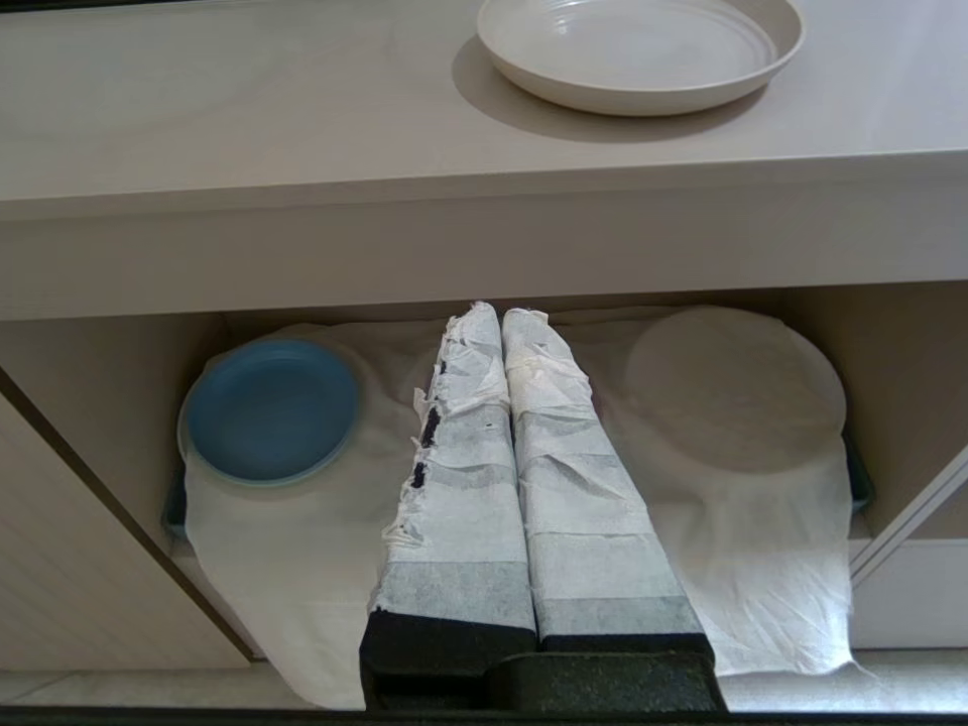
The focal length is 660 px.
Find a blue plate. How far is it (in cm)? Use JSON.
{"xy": [276, 396], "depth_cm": 80.4}
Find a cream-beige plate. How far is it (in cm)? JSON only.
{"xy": [612, 56], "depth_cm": 43.4}
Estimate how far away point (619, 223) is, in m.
0.378
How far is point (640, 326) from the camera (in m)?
0.874
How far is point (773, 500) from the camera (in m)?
0.713
